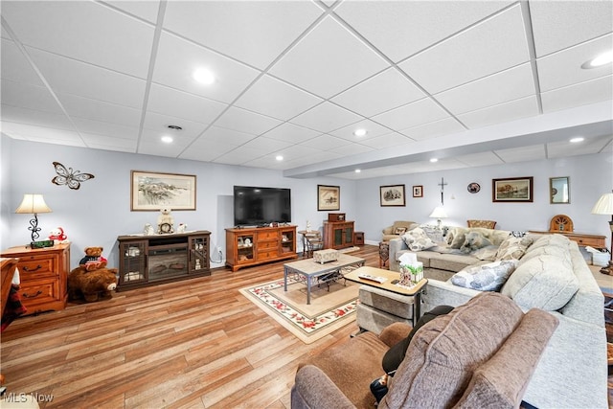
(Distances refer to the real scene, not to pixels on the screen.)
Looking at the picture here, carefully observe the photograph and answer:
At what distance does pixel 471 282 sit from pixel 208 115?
2914mm

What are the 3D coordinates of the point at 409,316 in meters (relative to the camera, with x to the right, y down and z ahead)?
(0.95, 1.03, 2.06)

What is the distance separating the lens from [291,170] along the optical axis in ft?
18.7

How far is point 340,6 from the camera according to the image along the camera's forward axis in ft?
3.46

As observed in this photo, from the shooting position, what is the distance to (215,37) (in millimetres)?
1241

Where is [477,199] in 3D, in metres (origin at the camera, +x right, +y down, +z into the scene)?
(4.27, -0.12, 5.60)

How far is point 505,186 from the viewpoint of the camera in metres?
5.20

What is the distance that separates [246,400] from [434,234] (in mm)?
4341

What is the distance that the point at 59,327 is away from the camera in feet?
8.23

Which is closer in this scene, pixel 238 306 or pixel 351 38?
pixel 351 38

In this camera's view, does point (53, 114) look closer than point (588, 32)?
No

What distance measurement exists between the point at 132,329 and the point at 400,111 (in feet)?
12.0

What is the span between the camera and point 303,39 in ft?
4.14

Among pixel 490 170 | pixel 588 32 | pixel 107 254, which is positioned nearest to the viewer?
pixel 588 32

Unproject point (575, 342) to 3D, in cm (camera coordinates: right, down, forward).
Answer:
(160, 82, 134)

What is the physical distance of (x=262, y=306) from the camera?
3.01 metres

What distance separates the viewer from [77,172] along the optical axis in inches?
139

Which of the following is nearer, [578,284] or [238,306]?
[578,284]

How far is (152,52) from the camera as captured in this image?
53.6 inches

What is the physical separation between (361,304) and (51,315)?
148 inches

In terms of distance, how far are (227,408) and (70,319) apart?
2545 millimetres

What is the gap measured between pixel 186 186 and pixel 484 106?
188 inches

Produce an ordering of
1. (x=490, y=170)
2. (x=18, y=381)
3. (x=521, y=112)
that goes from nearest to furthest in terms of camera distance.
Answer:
1. (x=18, y=381)
2. (x=521, y=112)
3. (x=490, y=170)
